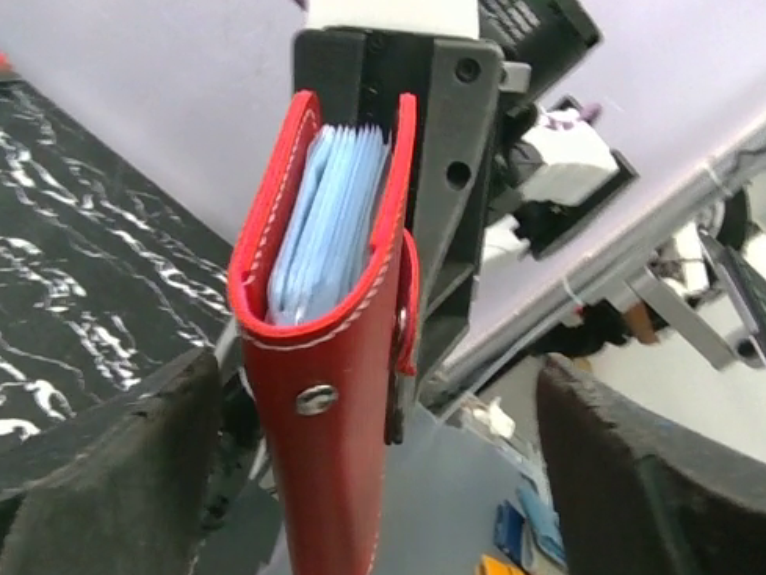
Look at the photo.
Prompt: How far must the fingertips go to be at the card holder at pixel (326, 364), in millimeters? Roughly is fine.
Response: 45 mm

